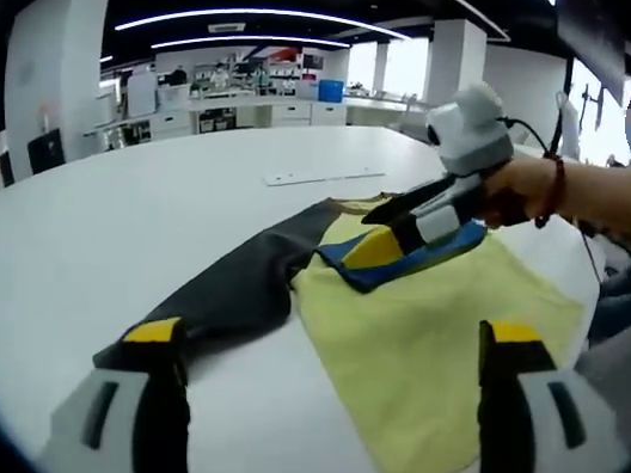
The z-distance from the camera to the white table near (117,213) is 401 mm.
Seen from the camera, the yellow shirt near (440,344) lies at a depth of 216 mm.
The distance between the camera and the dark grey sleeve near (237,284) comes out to 274 mm.
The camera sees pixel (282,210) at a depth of 430 mm.
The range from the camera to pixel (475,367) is 188 mm.
